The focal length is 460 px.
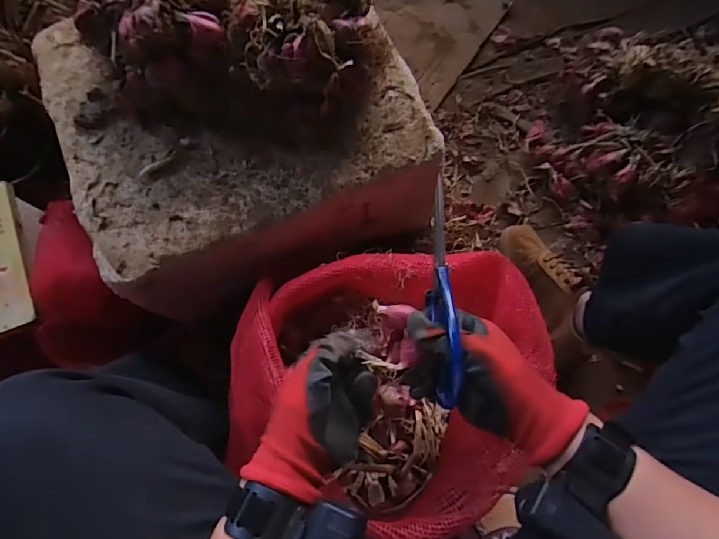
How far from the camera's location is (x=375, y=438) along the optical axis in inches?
19.31

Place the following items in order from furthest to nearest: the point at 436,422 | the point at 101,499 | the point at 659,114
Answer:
the point at 659,114
the point at 436,422
the point at 101,499

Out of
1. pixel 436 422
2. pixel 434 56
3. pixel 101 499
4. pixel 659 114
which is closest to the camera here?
pixel 101 499

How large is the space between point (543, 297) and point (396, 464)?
1.385 feet

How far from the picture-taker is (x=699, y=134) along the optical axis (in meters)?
0.827

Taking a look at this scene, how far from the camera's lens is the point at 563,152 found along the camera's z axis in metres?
0.897

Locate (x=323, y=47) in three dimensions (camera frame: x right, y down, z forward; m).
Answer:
(-0.035, -0.217, 0.445)

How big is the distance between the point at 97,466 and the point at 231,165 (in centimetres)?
36.4

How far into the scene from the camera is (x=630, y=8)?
1047 millimetres

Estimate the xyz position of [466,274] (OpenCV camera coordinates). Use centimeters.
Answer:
(11.5, 0.5, 49.3)

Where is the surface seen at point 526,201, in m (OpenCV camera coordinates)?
(0.327, -0.135, 0.900)

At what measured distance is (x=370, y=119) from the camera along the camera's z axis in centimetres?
57.7

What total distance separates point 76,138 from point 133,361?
0.973 feet

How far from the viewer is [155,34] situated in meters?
0.487

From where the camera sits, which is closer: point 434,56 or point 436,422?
point 436,422

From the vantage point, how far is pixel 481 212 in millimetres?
887

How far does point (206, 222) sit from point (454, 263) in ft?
0.974

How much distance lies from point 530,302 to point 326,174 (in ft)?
0.909

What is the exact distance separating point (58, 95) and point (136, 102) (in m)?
0.130

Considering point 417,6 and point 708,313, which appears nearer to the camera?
point 708,313

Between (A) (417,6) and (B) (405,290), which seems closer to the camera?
(B) (405,290)

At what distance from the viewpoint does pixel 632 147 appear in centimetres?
81.8

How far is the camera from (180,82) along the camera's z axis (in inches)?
21.03
